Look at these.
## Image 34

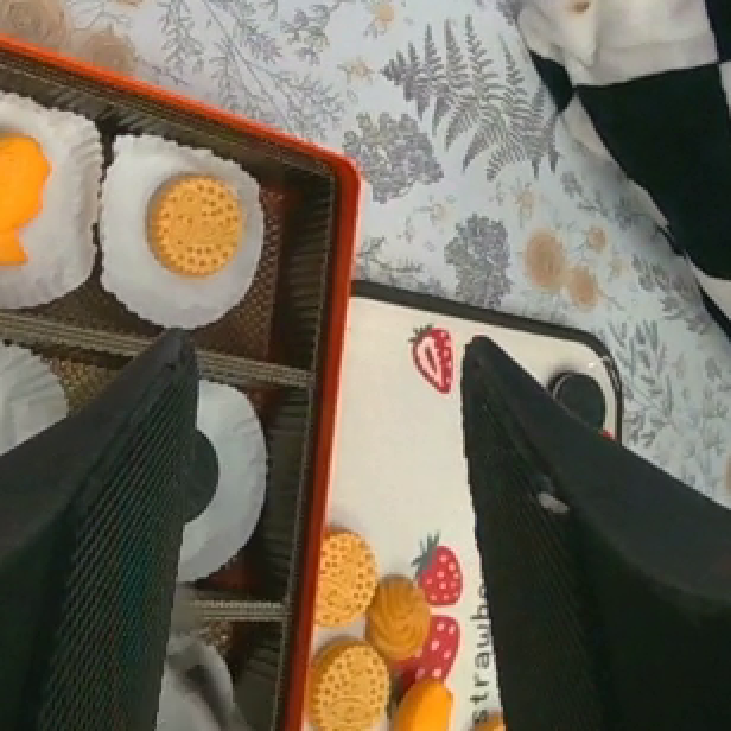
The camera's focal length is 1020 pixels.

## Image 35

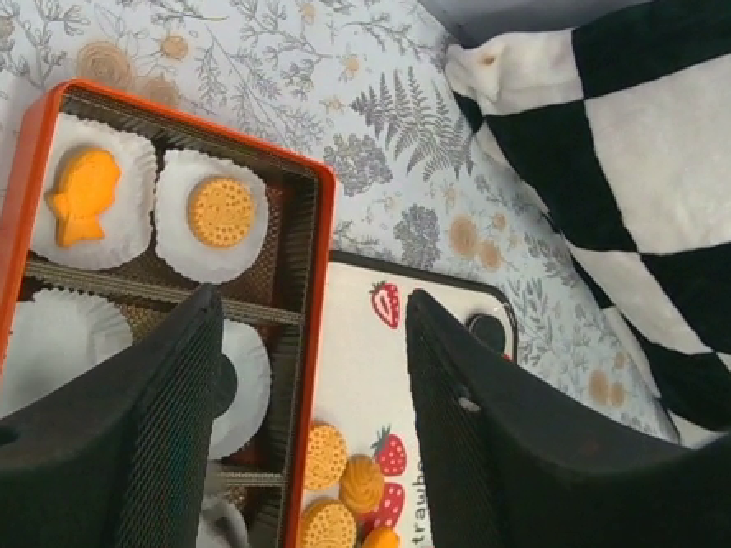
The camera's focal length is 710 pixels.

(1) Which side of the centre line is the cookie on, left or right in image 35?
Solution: left
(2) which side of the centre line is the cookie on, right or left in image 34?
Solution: left
